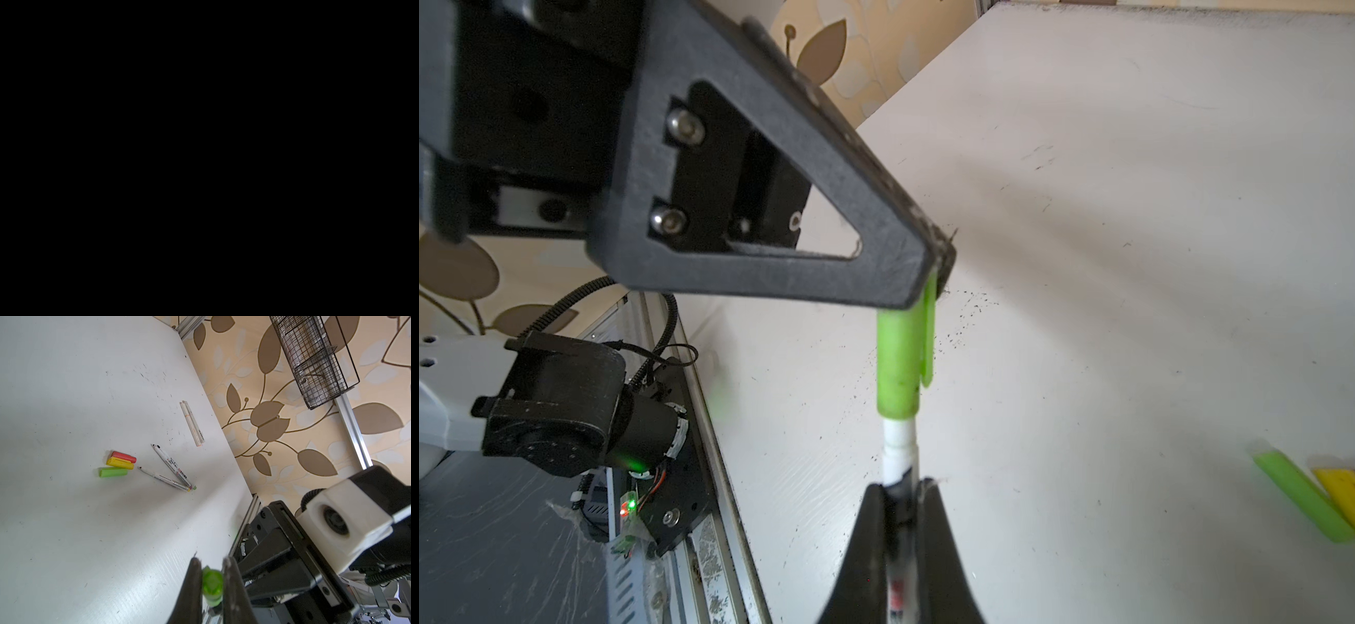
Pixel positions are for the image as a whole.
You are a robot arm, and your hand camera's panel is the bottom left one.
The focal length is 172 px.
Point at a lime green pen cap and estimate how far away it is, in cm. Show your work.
Position in the image: (212, 584)
Endpoints: (212, 568), (212, 608)
Size in the image = 608 - 568 = 40 px
Physical size ≈ 1.8 cm
Depth = focal length × physical size / size in the image = 172 × 1.8 / 40 = 7.7 cm
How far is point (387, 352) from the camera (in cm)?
50.8
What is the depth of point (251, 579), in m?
0.144
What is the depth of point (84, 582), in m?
0.211
